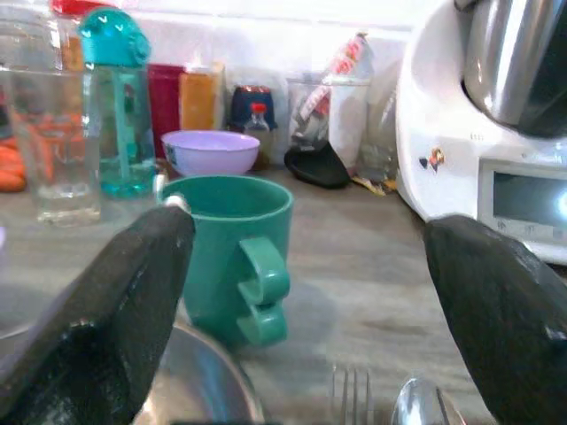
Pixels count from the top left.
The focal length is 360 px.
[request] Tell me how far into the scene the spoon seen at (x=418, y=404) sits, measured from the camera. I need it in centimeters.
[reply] Approx. 18.6 centimeters.
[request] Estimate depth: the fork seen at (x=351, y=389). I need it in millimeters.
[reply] Approx. 197 millimeters.
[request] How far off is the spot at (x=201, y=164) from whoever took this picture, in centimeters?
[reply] Approx. 47.2 centimeters.
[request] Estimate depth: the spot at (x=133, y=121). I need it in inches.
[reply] Approx. 16.7 inches.
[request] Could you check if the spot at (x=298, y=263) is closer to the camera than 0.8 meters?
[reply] Yes.
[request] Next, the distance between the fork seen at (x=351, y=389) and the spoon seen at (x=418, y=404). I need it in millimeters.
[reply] Approx. 35 millimeters.
